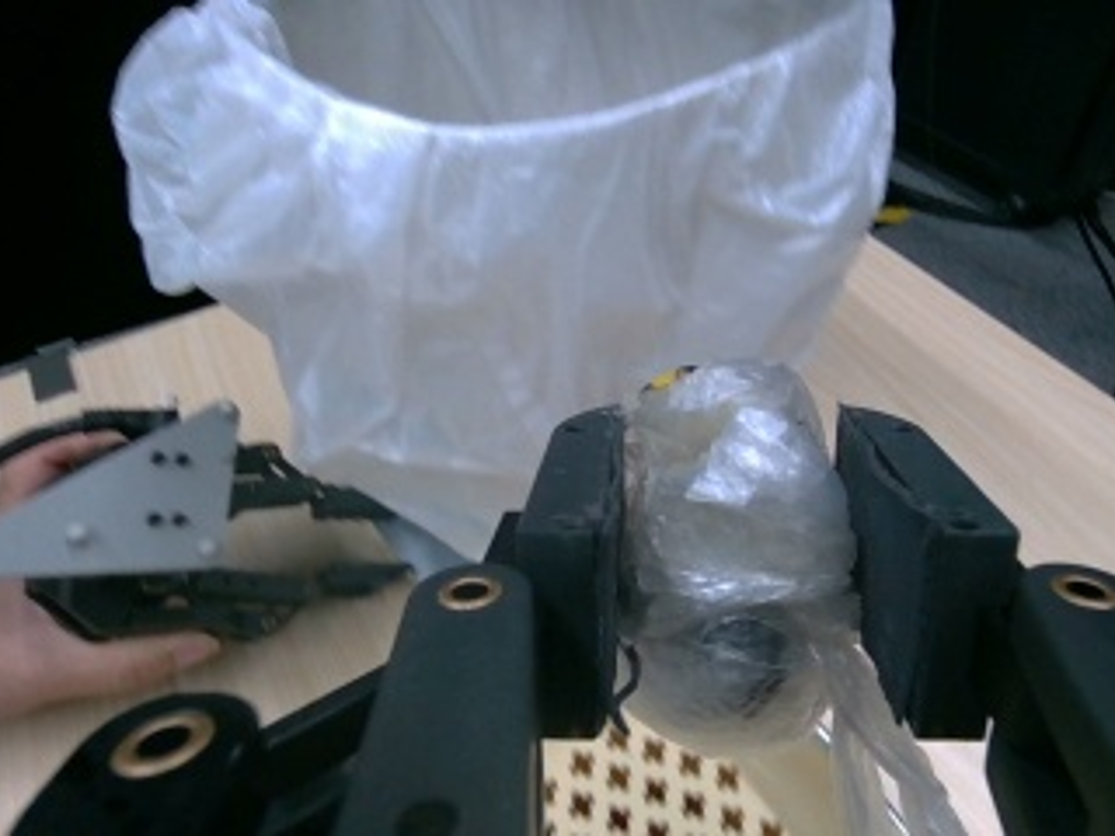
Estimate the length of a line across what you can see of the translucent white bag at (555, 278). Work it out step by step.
Actual size ≈ 23.1 cm
Edge pixels: (151, 278), (841, 278)
Apparent size = 841 - 151 = 690 px
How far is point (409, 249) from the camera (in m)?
0.199
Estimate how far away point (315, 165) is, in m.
0.192
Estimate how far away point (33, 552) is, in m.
0.220
